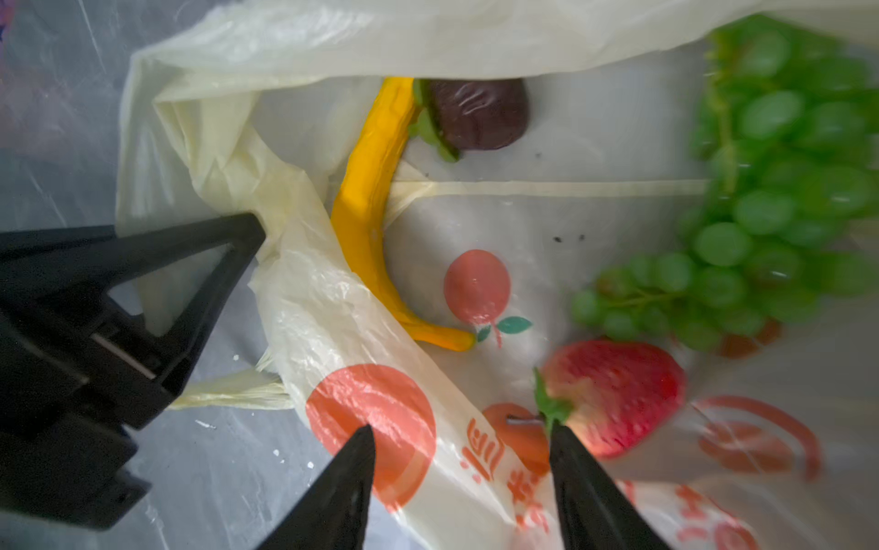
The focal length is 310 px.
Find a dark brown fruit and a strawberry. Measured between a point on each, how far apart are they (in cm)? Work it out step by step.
Dark brown fruit: pixel (480, 113), depth: about 16.1 cm
Strawberry: pixel (618, 390), depth: about 14.2 cm
Gap across the image: about 14.2 cm
Depth gap = 16.1 - 14.2 = 1.9 cm
Distance = sqrt(gap across the image^2 + depth gap^2) = sqrt(14.2^2 + 1.9^2) = 14.3 cm
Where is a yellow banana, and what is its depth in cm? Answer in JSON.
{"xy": [366, 204], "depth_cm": 18.8}
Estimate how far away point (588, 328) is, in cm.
18.0
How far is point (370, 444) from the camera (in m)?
0.091
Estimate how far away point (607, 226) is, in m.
0.185
